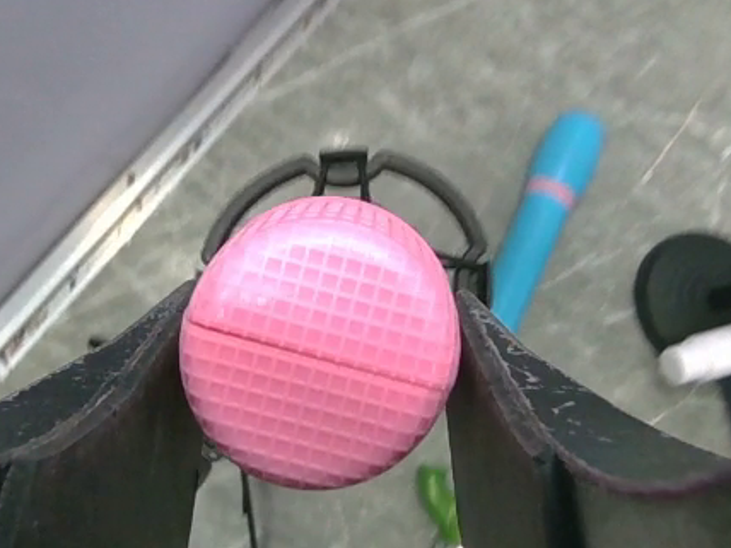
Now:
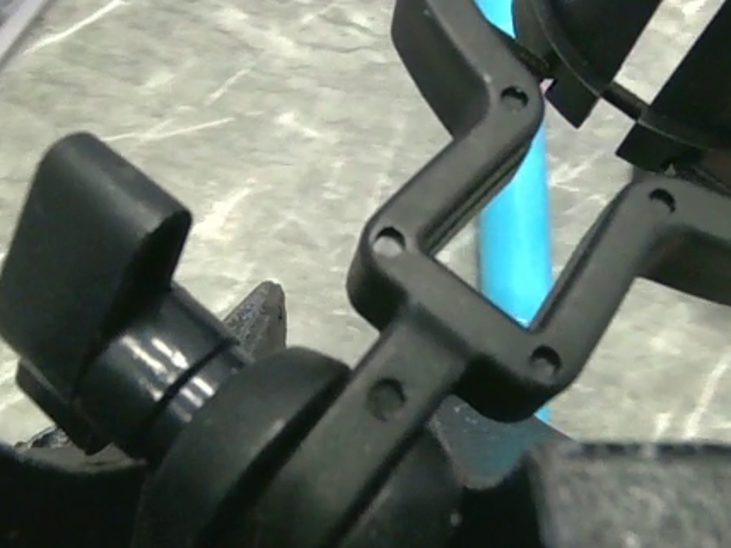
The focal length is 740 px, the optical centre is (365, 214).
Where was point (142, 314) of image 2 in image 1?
moved
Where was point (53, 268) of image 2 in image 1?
moved
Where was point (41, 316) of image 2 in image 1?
moved
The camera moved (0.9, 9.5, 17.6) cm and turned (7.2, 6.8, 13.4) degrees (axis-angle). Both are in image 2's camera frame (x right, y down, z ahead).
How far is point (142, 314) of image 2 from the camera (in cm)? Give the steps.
Match in image 1: it moved, so can't triangulate
Depth by eye ≈ 8.3 cm
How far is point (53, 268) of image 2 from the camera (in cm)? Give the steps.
Match in image 1: it moved, so can't triangulate
Depth by eye ≈ 8.1 cm
